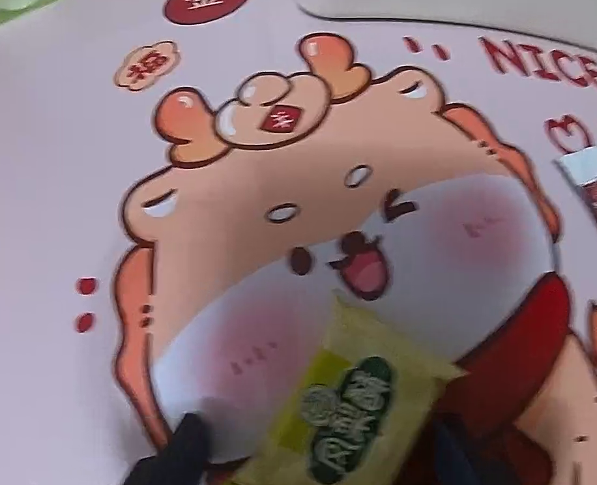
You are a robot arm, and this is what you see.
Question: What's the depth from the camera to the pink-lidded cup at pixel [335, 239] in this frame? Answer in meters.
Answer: This photo doesn't show any pink-lidded cup.

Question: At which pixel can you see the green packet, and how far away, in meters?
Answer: [351, 431], 0.098m

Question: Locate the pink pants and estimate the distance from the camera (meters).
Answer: The camera can't see the pink pants from here.

